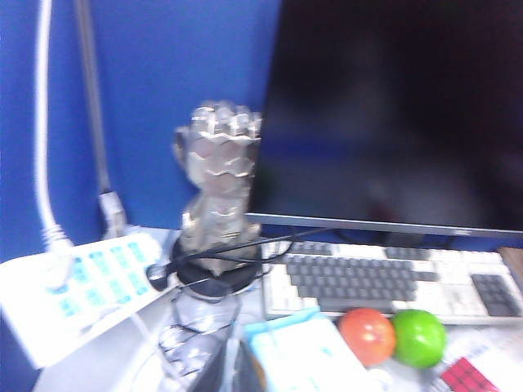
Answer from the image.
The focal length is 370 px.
Input: How far to go forward till I'm level with the pale blue packet at [306, 355]?
Output: Approx. 26.0 cm.
Input: State the lateral offset of the pale blue packet at [306, 355] with respect to the gripper tips.
Output: Right: 5.7 cm.
Input: Based on the wrist camera, what up or down move of the end effector aligns it with the pale blue packet at [306, 355]?
Output: Down: 33.6 cm.
